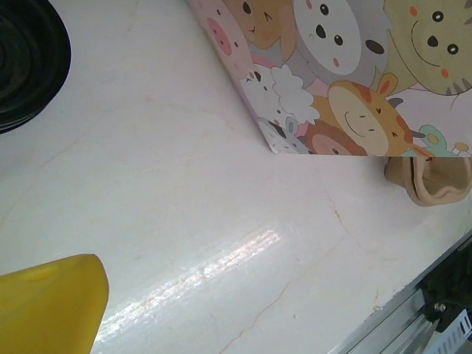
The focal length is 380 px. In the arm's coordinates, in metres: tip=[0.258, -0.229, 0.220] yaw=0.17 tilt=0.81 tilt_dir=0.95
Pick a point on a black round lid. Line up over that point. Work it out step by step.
Black round lid: at (24, 51)
Where the gripper would land: (117, 206)
Error right in the image ≈ -0.055 m
Error up in the image ≈ 0.092 m
Image right, in the arm's axes = (cos(yaw), sin(yaw)) = (cos(0.17), sin(0.17)) = (0.986, 0.169)
Image up, in the arm's axes = (-sin(yaw), cos(yaw)) = (-0.169, 0.986)
Move = error right * image right + error up * image up = -0.055 * (0.986, 0.169) + 0.092 * (-0.169, 0.986) = (-0.070, 0.081) m
New position = tip + move = (0.258, -0.229) + (-0.070, 0.081) = (0.188, -0.148) m
Distance to move = sqrt((-0.070)^2 + 0.081^2) = 0.107 m
Already lined up (within 0.02 m)? 0.107 >= 0.02, so no
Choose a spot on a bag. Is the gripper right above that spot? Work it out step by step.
Bag: at (376, 27)
Where the gripper would land: (117, 206)
Error right in the image ≈ 0.072 m
Error up in the image ≈ 0.087 m
Image right, in the arm's axes = (cos(yaw), sin(yaw)) = (cos(0.17), sin(0.17)) = (0.986, 0.169)
Image up, in the arm's axes = (-sin(yaw), cos(yaw)) = (-0.169, 0.986)
Move = error right * image right + error up * image up = 0.072 * (0.986, 0.169) + 0.087 * (-0.169, 0.986) = (0.056, 0.098) m
New position = tip + move = (0.258, -0.229) + (0.056, 0.098) = (0.314, -0.131) m
Distance to move = sqrt(0.056^2 + 0.098^2) = 0.113 m
Lined up (within 0.02 m)? 0.113 >= 0.02, so no
